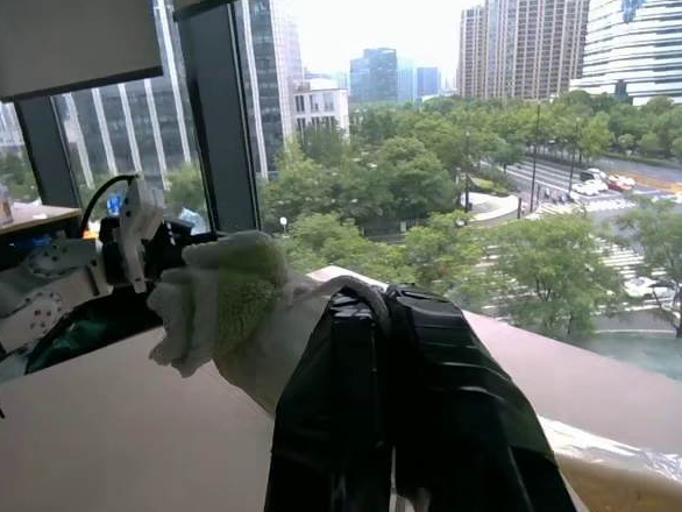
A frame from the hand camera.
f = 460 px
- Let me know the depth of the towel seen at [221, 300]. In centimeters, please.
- Roughly 15.2 centimeters from the viewpoint.
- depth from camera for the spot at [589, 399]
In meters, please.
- Close to 0.492 meters.
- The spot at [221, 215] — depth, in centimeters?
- Roughly 131.5 centimeters from the viewpoint.
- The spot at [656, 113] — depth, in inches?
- 32.4 inches or so.
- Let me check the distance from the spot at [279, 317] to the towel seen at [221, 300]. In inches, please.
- About 0.8 inches.
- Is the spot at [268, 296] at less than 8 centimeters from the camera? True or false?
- False
